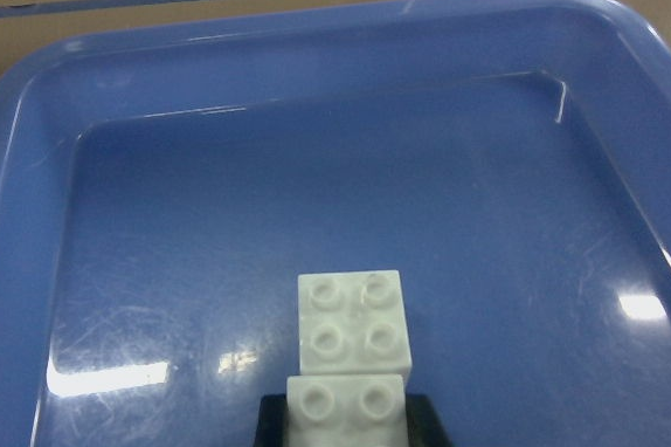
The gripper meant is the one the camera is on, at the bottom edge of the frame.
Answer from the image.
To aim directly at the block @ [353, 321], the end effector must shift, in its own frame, up.
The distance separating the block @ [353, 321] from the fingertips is 3 cm.
